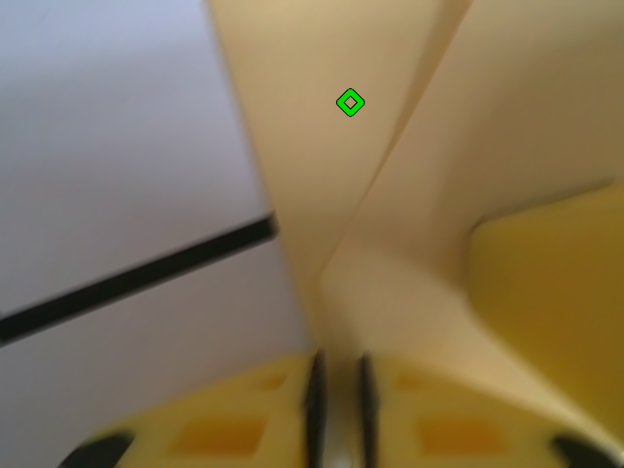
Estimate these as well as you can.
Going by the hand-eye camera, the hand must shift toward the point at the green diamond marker up.
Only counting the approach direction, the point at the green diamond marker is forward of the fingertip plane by 0.024 m.
